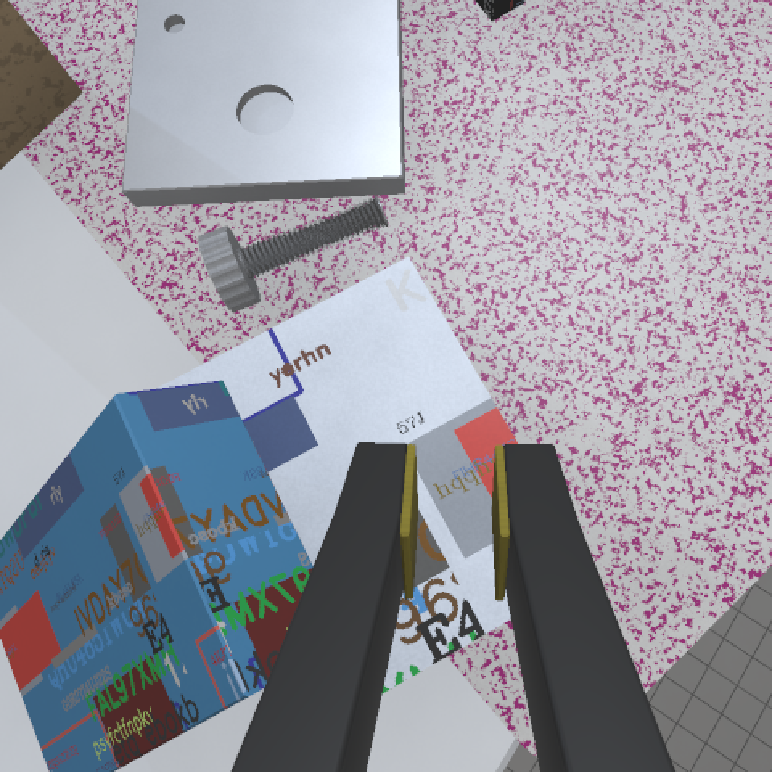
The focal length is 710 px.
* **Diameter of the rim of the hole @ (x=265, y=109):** 1.8 cm
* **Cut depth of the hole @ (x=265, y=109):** 0.4 cm
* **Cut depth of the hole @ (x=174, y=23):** 0.4 cm
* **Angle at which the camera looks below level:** 75°
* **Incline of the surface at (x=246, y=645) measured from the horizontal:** 51°
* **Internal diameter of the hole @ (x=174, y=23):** 0.7 cm
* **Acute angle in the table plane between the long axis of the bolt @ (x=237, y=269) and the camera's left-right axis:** 21°
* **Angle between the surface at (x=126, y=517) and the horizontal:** 39°
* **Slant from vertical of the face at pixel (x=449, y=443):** 90°
